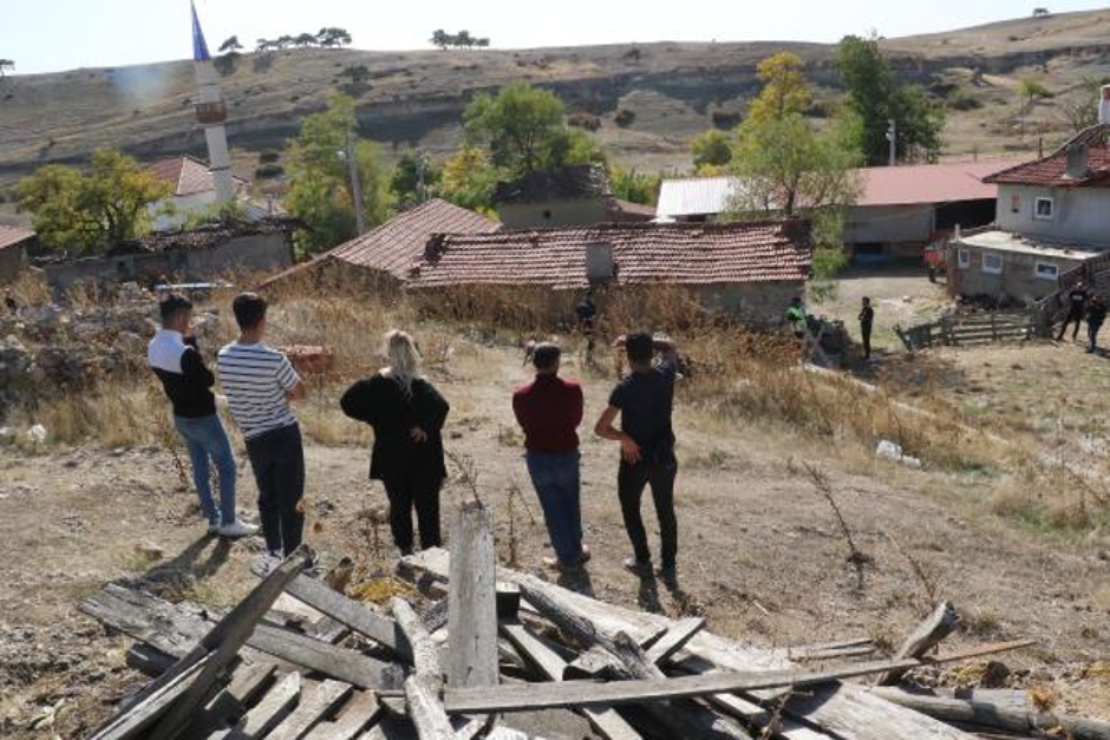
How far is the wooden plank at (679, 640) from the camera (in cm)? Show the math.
Opposite edges: (654, 663), (703, 616)
Actual size ≈ 33.1 cm
Apparent size = √((703 - 654)² + (663 - 616)²) = 68 px
Focal length ≈ 960 px
Distance from the camera = focal length × actual size / apparent size = 960 × 33.1 / 68 = 467.3 cm
